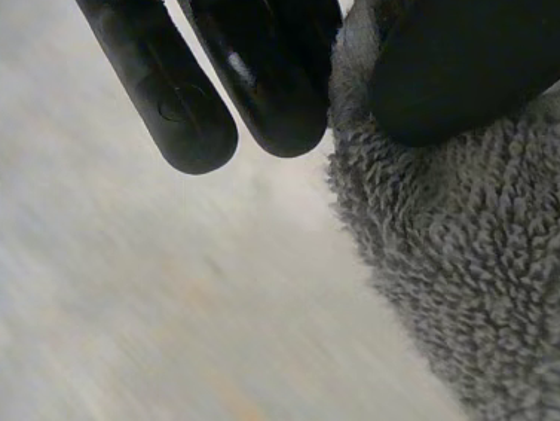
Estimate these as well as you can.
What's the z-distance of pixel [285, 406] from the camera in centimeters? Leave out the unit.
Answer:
57.2
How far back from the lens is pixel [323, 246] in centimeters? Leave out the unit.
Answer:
62.2
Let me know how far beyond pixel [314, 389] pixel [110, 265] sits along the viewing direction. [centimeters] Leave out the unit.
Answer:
12.4
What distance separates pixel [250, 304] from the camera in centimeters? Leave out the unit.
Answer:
62.4
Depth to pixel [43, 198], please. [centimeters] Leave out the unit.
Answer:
75.5
